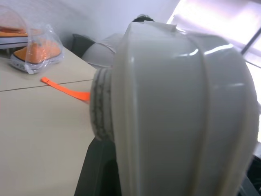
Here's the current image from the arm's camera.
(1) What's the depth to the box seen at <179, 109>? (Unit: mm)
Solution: Somewhere near 49 millimetres.
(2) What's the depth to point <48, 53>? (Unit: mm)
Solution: Somewhere near 434 millimetres.
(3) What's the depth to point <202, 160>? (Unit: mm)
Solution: Somewhere near 51 millimetres.
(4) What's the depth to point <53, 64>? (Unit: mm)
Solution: Somewhere near 452 millimetres.
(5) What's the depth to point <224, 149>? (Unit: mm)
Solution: Somewhere near 49 millimetres.
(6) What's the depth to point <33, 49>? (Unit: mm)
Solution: Somewhere near 393 millimetres.
